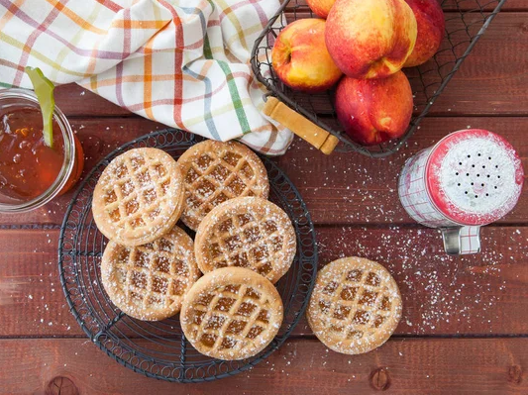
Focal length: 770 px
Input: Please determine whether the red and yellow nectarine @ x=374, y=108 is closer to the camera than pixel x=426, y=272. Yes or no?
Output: Yes.
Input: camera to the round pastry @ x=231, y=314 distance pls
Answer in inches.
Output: Roughly 24.0 in.
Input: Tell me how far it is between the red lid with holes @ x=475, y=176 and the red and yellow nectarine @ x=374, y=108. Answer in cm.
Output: Roughly 8.9 cm.
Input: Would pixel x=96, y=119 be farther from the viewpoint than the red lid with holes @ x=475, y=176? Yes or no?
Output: Yes.
